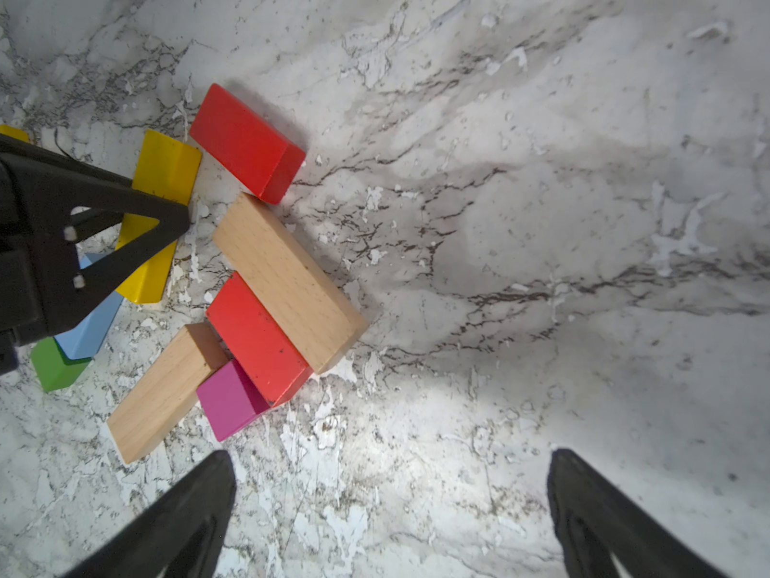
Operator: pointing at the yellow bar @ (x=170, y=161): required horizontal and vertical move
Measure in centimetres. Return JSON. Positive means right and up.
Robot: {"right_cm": -12.0, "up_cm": 6.5}
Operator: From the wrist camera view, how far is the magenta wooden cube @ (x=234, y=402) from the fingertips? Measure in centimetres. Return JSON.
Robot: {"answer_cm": 10.3}
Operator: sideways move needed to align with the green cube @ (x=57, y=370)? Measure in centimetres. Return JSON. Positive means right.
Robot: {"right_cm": -21.8}
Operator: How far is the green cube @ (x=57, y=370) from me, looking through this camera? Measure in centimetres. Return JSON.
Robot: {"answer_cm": 21.6}
